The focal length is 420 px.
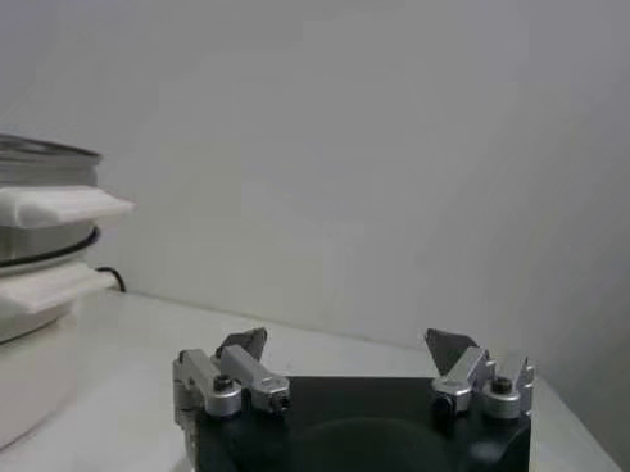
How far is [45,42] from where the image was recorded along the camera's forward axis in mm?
634

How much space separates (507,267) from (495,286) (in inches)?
1.23

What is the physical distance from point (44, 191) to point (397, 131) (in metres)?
0.42

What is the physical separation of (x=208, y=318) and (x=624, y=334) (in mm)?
583

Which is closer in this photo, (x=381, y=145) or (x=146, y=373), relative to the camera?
(x=146, y=373)

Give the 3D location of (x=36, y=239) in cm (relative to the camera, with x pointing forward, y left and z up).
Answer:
(28.9, 18.9, -0.2)

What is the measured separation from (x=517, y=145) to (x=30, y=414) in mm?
589

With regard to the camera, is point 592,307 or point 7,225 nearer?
point 7,225

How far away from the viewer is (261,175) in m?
0.61

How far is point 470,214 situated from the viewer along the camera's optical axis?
0.57 metres

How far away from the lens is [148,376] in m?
0.44

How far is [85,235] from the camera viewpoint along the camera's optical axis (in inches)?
13.77

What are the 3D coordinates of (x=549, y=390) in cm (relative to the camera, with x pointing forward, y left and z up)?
(55.8, -32.0, -21.0)

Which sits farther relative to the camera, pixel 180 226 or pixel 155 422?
pixel 180 226

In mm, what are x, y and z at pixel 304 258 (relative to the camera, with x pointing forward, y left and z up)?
(615, 14, -33)

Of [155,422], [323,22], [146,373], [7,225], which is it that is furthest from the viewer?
[323,22]

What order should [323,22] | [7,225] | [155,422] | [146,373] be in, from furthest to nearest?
[323,22] > [146,373] > [155,422] > [7,225]

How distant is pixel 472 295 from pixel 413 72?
1.038 ft

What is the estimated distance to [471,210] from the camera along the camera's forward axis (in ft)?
1.86

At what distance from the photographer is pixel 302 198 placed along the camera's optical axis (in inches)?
23.70

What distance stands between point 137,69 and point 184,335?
38.6 cm

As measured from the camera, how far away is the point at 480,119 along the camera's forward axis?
1.793 feet

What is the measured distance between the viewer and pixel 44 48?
2.083 ft
